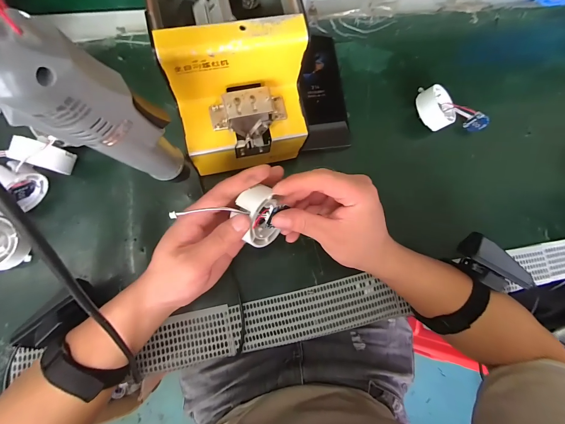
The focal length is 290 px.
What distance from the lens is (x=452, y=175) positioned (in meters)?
0.407

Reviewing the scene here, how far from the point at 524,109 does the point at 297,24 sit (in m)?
0.393

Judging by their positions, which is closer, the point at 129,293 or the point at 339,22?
the point at 129,293

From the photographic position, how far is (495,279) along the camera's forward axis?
29.5 centimetres

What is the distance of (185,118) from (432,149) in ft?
1.081

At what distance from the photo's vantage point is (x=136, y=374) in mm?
292

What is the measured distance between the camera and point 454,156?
0.407 meters

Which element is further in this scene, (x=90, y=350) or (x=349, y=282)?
(x=349, y=282)

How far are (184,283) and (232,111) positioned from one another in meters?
0.156

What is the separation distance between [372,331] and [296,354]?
142 mm

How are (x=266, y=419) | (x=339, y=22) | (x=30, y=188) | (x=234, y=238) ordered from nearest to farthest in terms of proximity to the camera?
(x=234, y=238)
(x=30, y=188)
(x=266, y=419)
(x=339, y=22)

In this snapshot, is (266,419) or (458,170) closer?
(266,419)

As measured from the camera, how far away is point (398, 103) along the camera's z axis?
398 millimetres

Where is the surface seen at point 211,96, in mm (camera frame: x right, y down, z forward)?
(-69, -112, 277)

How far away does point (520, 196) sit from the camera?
409 millimetres

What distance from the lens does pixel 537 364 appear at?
28.3cm

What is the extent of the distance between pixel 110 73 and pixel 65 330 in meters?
0.241

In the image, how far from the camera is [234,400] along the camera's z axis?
44.7 centimetres

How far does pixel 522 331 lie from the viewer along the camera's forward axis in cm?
29.5

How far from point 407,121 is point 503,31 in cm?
22.2

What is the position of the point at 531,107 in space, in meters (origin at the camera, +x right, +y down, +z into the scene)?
(0.369, -0.155, 0.424)

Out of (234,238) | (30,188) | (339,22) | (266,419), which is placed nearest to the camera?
(234,238)

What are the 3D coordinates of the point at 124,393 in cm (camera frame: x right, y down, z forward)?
(-45.5, 52.2, 82.1)
